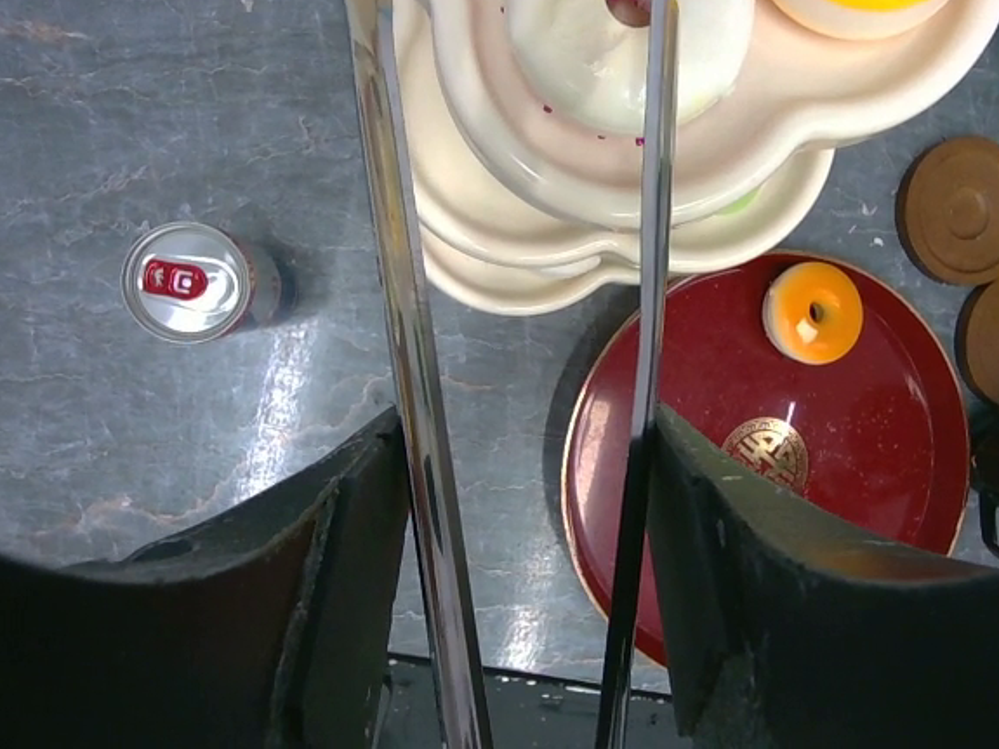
Tell me whether the red plate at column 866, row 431 sits left of the fingers. Return a boolean. false
Estimate the straight-line distance from the gripper tips to the small drink can. (Unit: mm) 200
What's the range from the camera to the red plate? (Unit: mm) 494
